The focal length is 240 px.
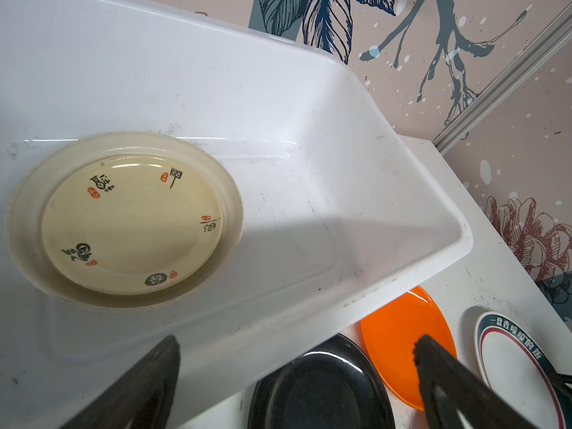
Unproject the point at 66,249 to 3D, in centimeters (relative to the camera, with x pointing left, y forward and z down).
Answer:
(18.8, 21.6, 2.8)

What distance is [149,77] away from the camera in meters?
0.269

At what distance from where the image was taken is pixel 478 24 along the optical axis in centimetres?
47.2

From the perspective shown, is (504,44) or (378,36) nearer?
(378,36)

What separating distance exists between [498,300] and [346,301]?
18.92 inches

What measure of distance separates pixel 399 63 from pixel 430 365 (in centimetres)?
58.5

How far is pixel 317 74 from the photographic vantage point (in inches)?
13.81

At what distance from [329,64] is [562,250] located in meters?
0.654

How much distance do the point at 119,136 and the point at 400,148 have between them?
12.94 inches

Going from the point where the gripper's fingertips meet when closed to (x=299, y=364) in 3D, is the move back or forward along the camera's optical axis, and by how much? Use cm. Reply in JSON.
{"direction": "forward", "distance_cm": 15.1}

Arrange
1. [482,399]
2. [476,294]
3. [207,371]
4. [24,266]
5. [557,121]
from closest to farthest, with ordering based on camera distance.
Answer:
[482,399]
[207,371]
[24,266]
[476,294]
[557,121]

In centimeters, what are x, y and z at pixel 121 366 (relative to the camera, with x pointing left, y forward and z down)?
(13.2, 20.3, 11.5)

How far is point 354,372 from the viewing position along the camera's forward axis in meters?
0.259

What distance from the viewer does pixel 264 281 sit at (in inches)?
11.27

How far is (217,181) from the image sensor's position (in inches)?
11.80

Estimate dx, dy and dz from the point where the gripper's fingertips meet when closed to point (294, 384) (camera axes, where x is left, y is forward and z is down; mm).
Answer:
(-6, 145, 107)

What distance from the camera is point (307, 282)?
12.04 inches

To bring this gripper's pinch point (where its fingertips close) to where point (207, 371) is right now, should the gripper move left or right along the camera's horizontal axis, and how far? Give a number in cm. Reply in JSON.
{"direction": "left", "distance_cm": 3.6}

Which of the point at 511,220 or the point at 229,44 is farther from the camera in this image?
the point at 511,220

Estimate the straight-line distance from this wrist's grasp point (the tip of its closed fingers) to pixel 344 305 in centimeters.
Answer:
5.6

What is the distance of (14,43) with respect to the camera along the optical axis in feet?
0.690

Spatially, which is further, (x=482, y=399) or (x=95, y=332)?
(x=95, y=332)

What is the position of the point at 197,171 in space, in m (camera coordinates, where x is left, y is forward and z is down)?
(0.108, 0.300, -0.049)

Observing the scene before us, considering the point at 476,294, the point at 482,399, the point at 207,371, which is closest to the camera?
the point at 482,399

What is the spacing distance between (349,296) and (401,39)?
20.65 inches

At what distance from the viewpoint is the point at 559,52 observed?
0.510 metres

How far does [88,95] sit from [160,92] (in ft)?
0.221
